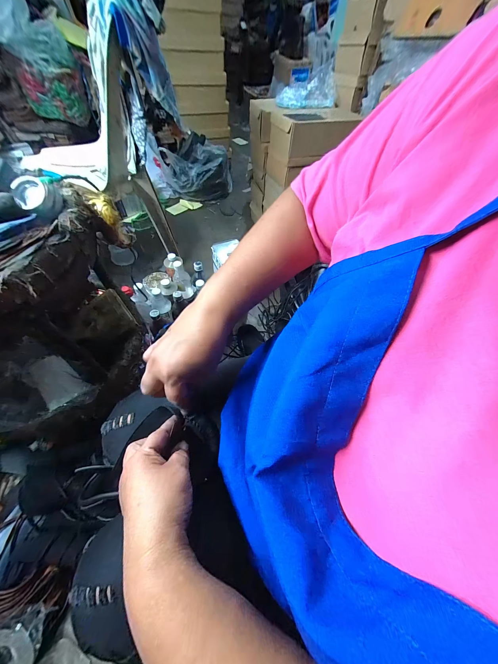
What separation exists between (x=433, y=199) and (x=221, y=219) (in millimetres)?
1317

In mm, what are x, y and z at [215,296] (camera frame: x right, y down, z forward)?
(-36, -38, 247)

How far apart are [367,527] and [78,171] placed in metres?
1.173

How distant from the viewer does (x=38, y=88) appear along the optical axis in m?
1.021

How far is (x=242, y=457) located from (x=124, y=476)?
0.399 ft

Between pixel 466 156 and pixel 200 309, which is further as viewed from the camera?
pixel 200 309

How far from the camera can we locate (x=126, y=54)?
530mm

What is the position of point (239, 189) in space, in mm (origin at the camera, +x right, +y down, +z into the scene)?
(-65, -956, 1541)

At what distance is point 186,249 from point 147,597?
1316 mm

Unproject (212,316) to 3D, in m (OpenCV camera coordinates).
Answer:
(-0.039, -0.016, 0.246)

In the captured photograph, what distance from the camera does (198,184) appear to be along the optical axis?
4.260ft

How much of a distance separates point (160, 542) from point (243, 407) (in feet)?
0.502

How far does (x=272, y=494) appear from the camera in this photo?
0.447ft

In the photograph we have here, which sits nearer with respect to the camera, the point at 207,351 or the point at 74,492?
the point at 207,351

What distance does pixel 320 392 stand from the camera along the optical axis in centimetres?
14.5

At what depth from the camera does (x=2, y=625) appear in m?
0.410

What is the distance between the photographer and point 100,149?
0.795 meters

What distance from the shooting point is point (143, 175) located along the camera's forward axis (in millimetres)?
799

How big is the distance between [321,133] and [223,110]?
0.931 m

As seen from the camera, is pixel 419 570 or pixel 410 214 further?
pixel 410 214

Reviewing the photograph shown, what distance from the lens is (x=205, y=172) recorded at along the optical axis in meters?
1.306

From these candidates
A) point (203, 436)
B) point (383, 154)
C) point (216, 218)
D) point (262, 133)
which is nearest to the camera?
point (383, 154)

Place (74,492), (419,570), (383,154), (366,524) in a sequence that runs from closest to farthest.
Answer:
(419,570) → (366,524) → (383,154) → (74,492)
